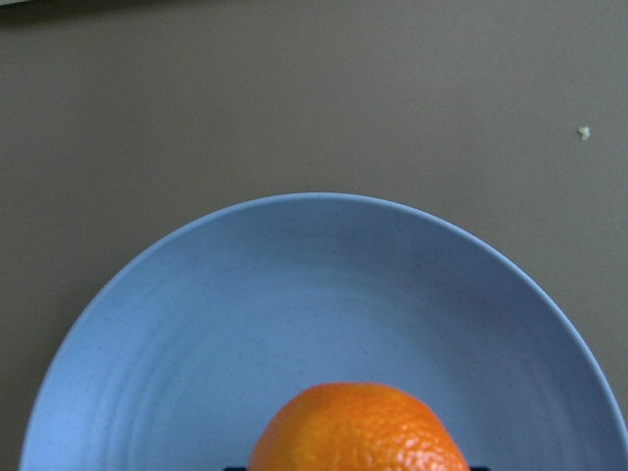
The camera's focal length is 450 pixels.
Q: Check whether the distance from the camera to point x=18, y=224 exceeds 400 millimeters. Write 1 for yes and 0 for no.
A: 0
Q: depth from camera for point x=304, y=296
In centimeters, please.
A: 19.7 centimeters
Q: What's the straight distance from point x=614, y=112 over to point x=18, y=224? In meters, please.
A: 0.290 meters
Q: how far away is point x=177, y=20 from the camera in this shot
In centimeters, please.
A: 23.4 centimeters
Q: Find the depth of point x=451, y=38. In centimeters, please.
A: 21.9 centimeters
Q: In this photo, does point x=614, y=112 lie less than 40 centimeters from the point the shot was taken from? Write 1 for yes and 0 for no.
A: 1
